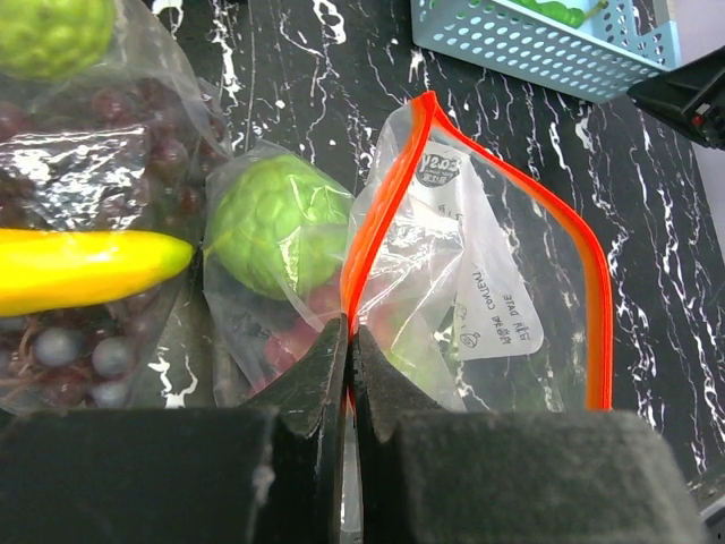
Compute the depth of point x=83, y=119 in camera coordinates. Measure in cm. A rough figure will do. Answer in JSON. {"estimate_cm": 20}
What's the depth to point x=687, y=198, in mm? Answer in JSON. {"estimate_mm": 583}
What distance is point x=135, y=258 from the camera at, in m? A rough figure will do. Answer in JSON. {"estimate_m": 0.21}
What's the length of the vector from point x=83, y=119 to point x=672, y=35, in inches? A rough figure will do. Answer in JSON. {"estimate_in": 22}
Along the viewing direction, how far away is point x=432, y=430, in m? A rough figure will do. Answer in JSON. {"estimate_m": 0.03}
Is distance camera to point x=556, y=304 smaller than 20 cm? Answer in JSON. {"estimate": false}
